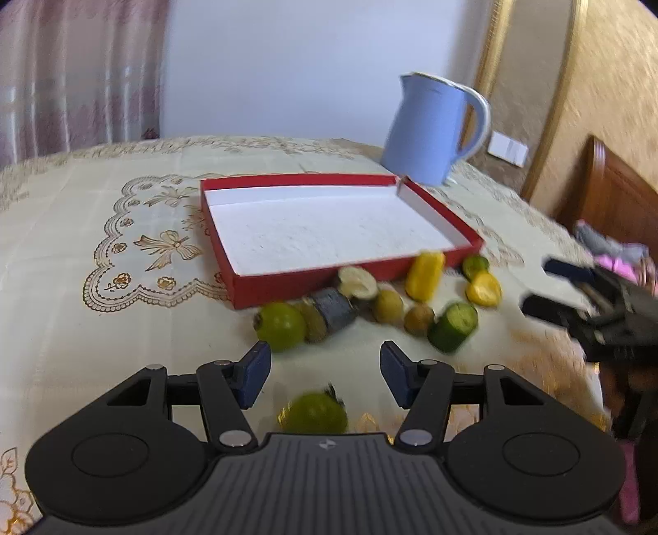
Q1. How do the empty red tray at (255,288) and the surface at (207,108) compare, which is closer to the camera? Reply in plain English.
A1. Should be the empty red tray at (255,288).

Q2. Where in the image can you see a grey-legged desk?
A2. I can't answer that: there isn't a grey-legged desk in the photo.

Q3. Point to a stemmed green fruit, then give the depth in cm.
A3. (314,414), 15.0cm

